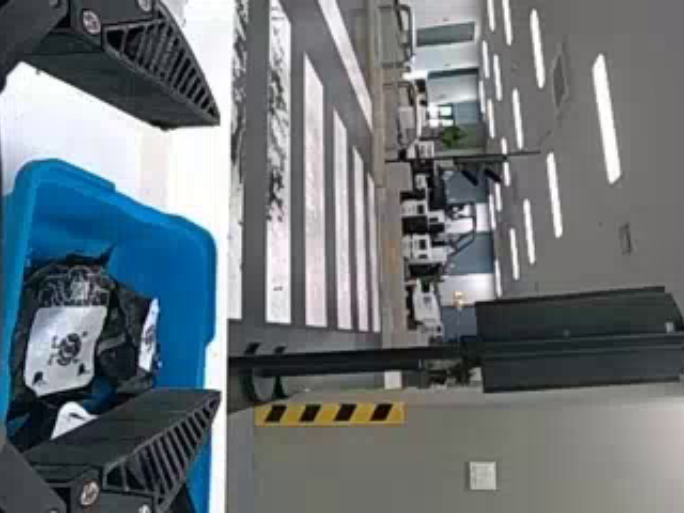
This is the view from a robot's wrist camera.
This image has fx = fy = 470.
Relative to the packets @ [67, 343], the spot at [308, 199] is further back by 3.36 m.
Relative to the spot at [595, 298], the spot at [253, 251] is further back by 1.05 m.
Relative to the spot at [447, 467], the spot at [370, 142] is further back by 4.80 m.
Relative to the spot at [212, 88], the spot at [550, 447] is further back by 1.43 m.
